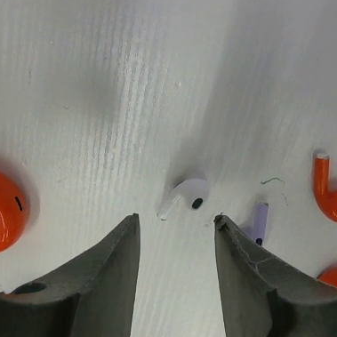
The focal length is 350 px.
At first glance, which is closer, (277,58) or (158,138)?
(277,58)

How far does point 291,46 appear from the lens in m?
0.139

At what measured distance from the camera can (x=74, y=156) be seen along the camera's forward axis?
17.4 cm

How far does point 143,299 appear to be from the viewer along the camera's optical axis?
7.95 inches

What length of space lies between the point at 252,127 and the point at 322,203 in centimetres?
4.8

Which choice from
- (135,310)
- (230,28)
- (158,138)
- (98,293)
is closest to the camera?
(98,293)

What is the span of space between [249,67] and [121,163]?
7.4 cm

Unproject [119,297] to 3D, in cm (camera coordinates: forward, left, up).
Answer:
(9.3, 1.3, -3.5)

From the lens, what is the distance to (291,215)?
0.166 meters

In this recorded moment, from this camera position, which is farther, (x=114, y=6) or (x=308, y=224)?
(x=308, y=224)

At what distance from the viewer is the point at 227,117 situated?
154mm

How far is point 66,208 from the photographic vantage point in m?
0.187

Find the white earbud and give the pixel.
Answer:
(186,195)

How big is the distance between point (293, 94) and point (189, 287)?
0.382 ft

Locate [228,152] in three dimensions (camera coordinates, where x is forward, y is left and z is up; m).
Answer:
(0.160, -0.028, 0.007)

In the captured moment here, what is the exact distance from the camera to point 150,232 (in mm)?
183

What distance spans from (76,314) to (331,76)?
0.133 m

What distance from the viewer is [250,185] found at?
0.538 feet
